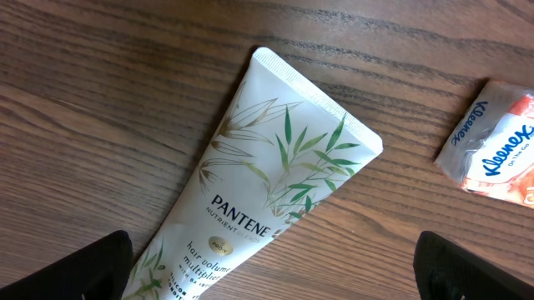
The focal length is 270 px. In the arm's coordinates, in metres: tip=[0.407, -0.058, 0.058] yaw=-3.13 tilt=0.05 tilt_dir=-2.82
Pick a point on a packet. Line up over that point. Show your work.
Packet: at (485, 158)
Going straight down, the gripper lands at: (262, 193)
Error right in the image ≈ 0.107 m
Error up in the image ≈ 0.014 m
Image right, in the arm's axes = (cos(yaw), sin(yaw)) = (cos(-3.13), sin(-3.13)) = (-1.000, -0.012)
Image up, in the arm's axes = (-sin(yaw), cos(yaw)) = (0.012, -1.000)
Move = error right * image right + error up * image up = 0.107 * (-1.000, -0.012) + 0.014 * (0.012, -1.000) = (-0.107, -0.015) m
Goal = tip + move = (0.407, -0.058) + (-0.107, -0.015) = (0.300, -0.073) m
Length of the move = sqrt((-0.107)^2 + (-0.015)^2) = 0.108 m
Lined up before moving (within 0.02 m)? 0.108 >= 0.02, so no
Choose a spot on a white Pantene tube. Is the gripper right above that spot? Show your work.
White Pantene tube: at (289, 147)
Going straight down, the gripper lands at: (262, 193)
Error right in the image ≈ 0.013 m
Error up in the image ≈ 0.019 m
Image right, in the arm's axes = (cos(yaw), sin(yaw)) = (cos(-3.13), sin(-3.13)) = (-1.000, -0.012)
Image up, in the arm's axes = (-sin(yaw), cos(yaw)) = (0.012, -1.000)
Move = error right * image right + error up * image up = 0.013 * (-1.000, -0.012) + 0.019 * (0.012, -1.000) = (-0.013, -0.019) m
Goal = tip + move = (0.407, -0.058) + (-0.013, -0.019) = (0.394, -0.077) m
Length of the move = sqrt((-0.013)^2 + (-0.019)^2) = 0.023 m
Lined up (within 0.02 m)? 0.023 >= 0.02, so no
